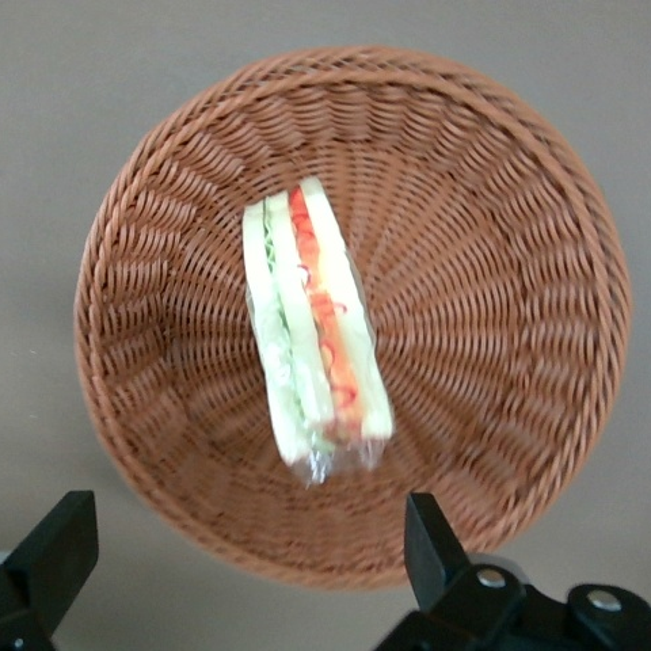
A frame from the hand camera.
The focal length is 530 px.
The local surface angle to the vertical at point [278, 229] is 43 degrees.
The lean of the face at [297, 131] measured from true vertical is 33 degrees.
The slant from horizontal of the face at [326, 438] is 5 degrees.
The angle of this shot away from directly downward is 10 degrees.
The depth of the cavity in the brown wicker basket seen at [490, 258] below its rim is 4 cm.
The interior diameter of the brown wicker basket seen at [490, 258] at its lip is 27 cm.
